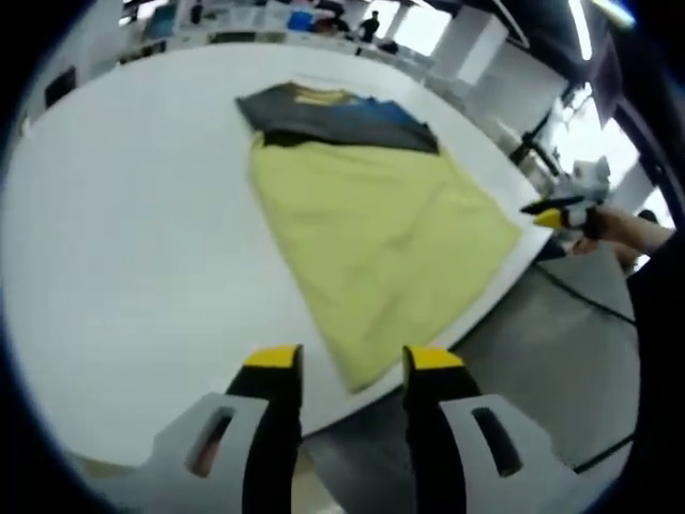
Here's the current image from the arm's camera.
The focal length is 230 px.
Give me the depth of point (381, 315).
about 160 millimeters
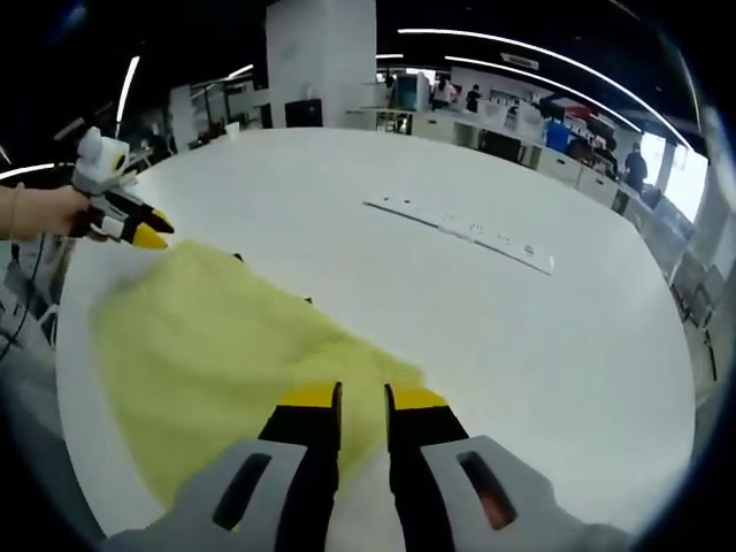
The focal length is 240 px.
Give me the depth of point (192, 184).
about 525 millimeters
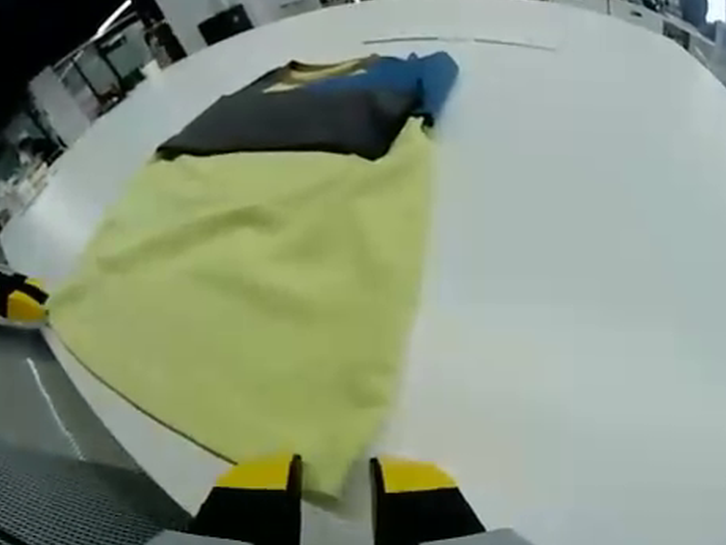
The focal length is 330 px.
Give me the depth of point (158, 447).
about 133 millimeters
